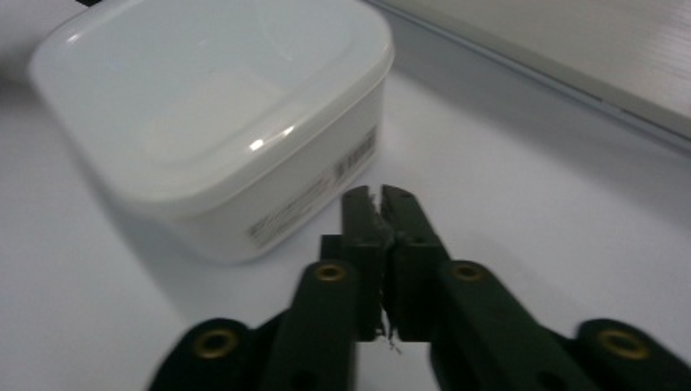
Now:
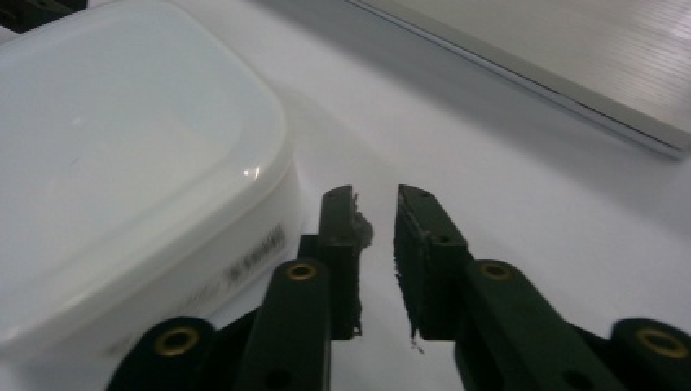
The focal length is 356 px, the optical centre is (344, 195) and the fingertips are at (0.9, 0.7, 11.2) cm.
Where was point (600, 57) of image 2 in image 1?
[649, 60]
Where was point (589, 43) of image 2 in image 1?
[634, 44]
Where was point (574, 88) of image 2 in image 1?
[620, 95]
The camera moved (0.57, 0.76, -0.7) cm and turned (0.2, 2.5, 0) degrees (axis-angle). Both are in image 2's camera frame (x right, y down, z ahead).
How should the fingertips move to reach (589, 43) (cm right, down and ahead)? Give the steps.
Match in image 1: (634, 44)
Lens distortion: small
Corrected for the turn = (634, 44) rotated by (-0.2, -2.5, 0) degrees = (609, 50)
Disparity in x = 609 − 589 = 20 px
Pixels from centre = 609 − 344 = 265 px
Depth = (focal length × move right − pixels from centre × move ahead) / disparity = (356 × 0.57 − 265 × (-0.7)) / 20 = (202.92 − (-185.5)) / 20 = 388.42 / 20 = 19.4 cm
Right of the camera ≈ 13.5 cm
Down from the camera ≈ -8.4 cm
Offset = (right, down, depth) − fingertips = (13.5, -8.4, 19.4) − (0.9, 0.7, 11.2) = (12.6, -9.1, 8.2) cm
Between the fingers? no
